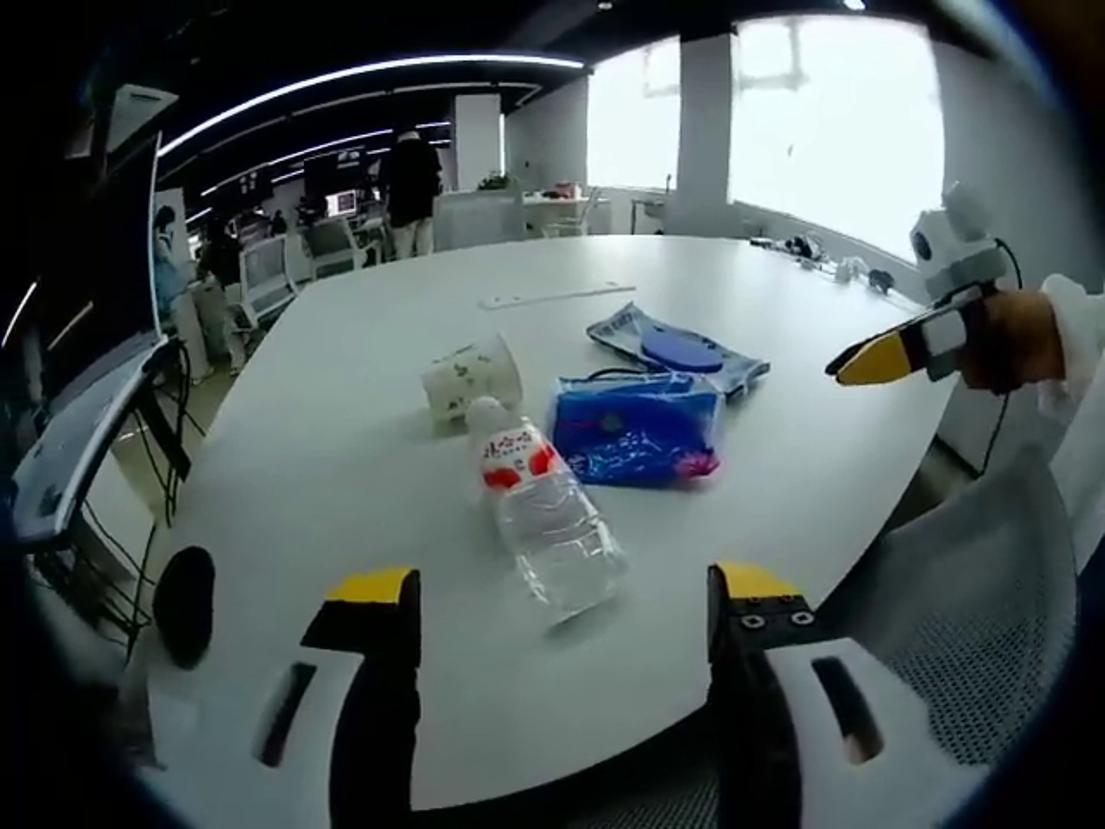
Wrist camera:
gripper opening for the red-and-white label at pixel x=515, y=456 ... 0.044 metres
